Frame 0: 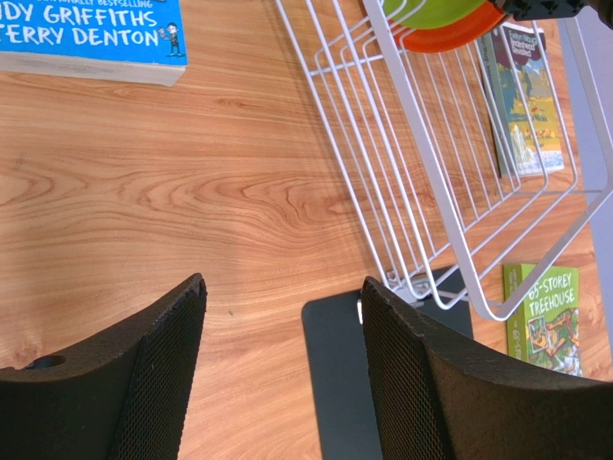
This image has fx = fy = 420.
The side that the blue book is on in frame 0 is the left.
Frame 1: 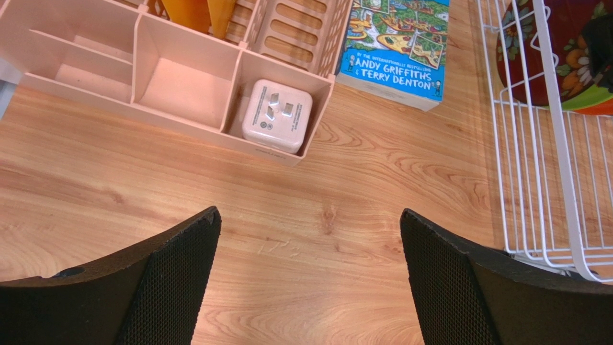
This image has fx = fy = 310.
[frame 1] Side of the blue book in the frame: right.
